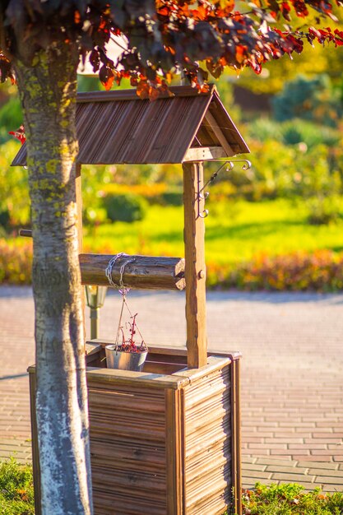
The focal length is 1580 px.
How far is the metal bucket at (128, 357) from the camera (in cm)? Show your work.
Edge pixels: (105, 353), (146, 358)
Actual size ~ 20.7 cm
Apparent size = sqrt((146 - 105)**2 + (358 - 353)**2) = 41 px
Depth = focal length * actual size / apparent size = 1580 * 20.7 / 41 = 797.7 cm
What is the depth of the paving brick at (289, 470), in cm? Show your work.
Edge pixels: (264, 468), (308, 471)
Actual size ~ 27.4 cm
Apparent size = sqrt((308 - 264)**2 + (471 - 468)**2) = 44 px
Depth = focal length * actual size / apparent size = 1580 * 27.4 / 44 = 983.9 cm
